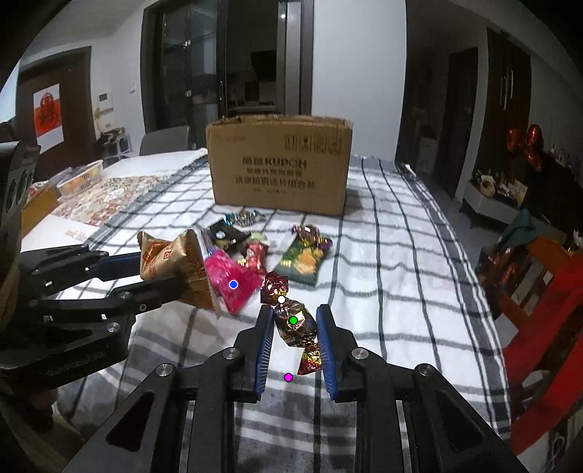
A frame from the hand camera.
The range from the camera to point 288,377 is 0.167 meters.
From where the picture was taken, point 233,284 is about 0.221 meters away.
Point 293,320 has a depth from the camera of 0.108 meters.
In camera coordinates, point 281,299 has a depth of 0.118 meters.
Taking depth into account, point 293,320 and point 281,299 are 0.015 meters apart.
